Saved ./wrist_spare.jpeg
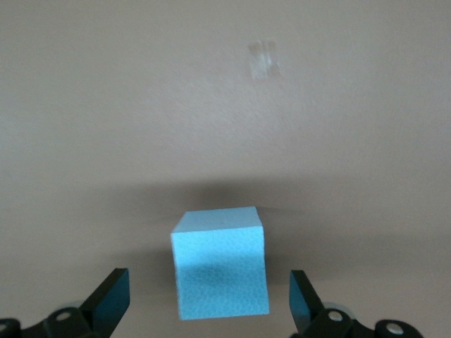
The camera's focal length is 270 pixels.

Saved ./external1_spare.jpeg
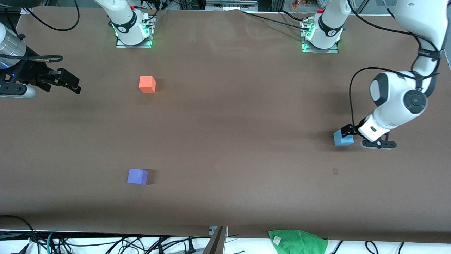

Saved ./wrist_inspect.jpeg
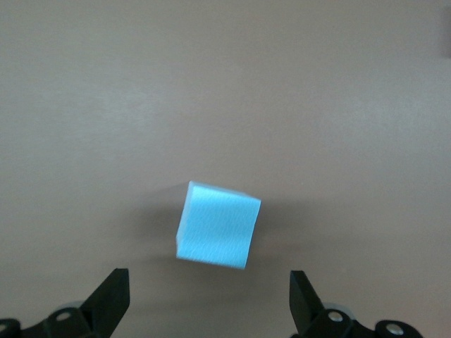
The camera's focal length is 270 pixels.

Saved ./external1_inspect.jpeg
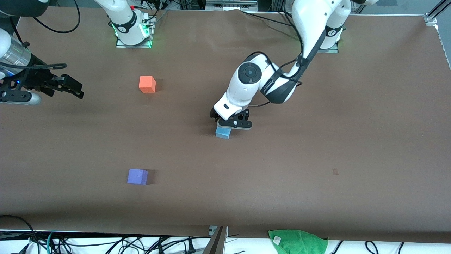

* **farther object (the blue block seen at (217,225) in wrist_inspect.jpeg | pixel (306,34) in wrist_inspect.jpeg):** pixel (306,34) in wrist_inspect.jpeg
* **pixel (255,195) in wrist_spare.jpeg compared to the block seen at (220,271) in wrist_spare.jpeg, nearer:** block seen at (220,271) in wrist_spare.jpeg
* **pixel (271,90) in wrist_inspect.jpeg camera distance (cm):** 27.8
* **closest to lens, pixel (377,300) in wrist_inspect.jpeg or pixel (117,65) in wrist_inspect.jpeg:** pixel (117,65) in wrist_inspect.jpeg
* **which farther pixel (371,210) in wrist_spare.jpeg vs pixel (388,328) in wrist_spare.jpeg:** pixel (371,210) in wrist_spare.jpeg
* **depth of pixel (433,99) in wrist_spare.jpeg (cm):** 21.1
